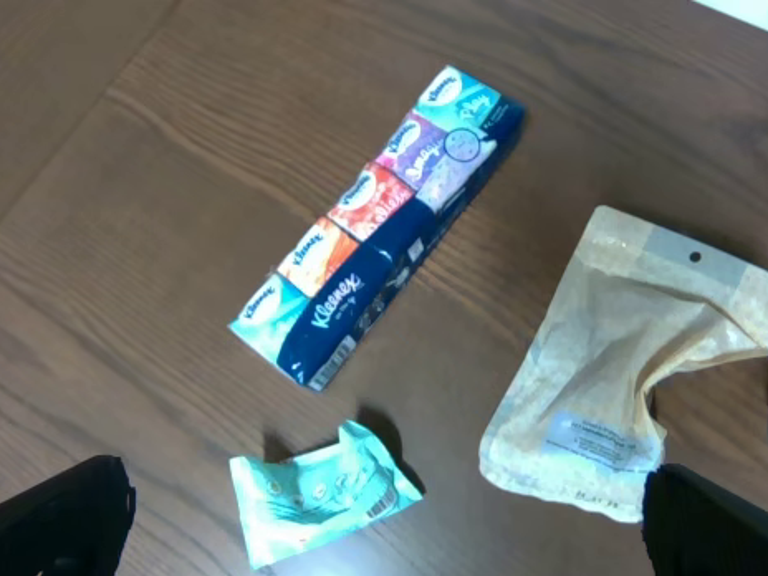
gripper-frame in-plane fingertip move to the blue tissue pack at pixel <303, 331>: left by 57mm, down by 113mm
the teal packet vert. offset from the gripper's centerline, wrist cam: down by 220mm
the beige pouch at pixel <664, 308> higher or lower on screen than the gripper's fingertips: higher
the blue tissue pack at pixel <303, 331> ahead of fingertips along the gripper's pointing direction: 256mm
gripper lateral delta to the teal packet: left by 53mm
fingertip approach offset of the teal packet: 207mm
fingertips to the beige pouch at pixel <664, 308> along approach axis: 264mm
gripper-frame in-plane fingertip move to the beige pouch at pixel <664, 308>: right by 196mm, down by 99mm
